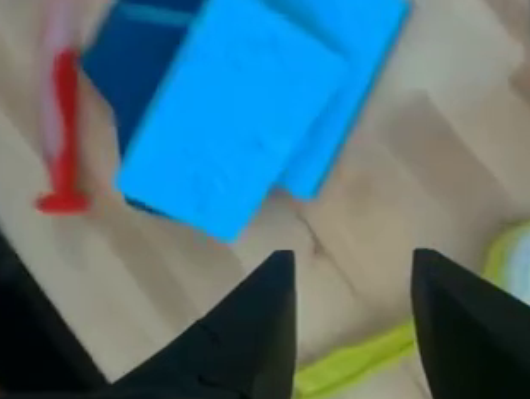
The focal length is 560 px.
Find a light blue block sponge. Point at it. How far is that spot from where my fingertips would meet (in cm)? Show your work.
Where the fingertips would meet: at (368, 284), depth ~ 10.9 cm
Light blue block sponge: at (253, 77), depth ~ 23.3 cm
Ahead = object depth - fingertip depth = 23.3 - 10.9 = 12.4 cm
Right of the fingertips ~ -3.6 cm
Down from the fingertips ~ -6.5 cm
Total distance = sqrt(ahead**2 + right**2 + down**2) = sqrt(12.4**2 + (-3.6)**2 + (-6.5)**2) = 14.5 cm
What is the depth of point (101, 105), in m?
0.32
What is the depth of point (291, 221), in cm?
28.9
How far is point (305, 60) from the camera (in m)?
0.23
